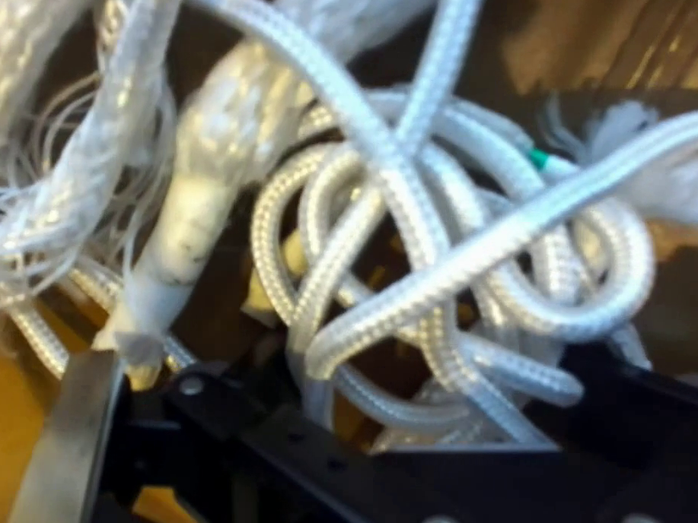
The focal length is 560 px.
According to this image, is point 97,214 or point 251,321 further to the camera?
point 251,321

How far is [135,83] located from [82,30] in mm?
24

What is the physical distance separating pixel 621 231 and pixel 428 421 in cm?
5.8

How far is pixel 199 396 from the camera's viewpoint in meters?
0.10

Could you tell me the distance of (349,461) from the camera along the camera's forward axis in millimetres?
86

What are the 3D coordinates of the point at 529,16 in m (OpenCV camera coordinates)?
(0.037, -0.050, 0.118)

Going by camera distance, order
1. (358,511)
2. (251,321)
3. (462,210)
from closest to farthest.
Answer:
1. (358,511)
2. (462,210)
3. (251,321)

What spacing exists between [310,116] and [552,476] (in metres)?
0.08

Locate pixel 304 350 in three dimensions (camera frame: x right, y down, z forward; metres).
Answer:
(-0.010, 0.020, 0.124)

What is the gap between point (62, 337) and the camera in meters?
0.15

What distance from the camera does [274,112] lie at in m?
0.11

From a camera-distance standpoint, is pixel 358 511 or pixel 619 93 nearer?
pixel 358 511

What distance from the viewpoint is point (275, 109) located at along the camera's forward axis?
0.11 m

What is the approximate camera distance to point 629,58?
0.12 m

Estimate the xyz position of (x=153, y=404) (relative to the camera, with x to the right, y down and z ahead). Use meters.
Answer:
(-0.039, 0.029, 0.109)

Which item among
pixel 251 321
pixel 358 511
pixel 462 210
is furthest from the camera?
pixel 251 321

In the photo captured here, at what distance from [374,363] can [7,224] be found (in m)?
0.10

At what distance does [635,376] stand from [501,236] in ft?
0.13

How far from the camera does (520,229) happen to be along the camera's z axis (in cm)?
10.9

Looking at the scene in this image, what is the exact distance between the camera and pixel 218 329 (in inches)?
5.87

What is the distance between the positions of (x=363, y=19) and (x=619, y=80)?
2.16 inches

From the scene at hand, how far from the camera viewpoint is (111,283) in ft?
0.45

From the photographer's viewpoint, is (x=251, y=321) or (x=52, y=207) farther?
(x=251, y=321)
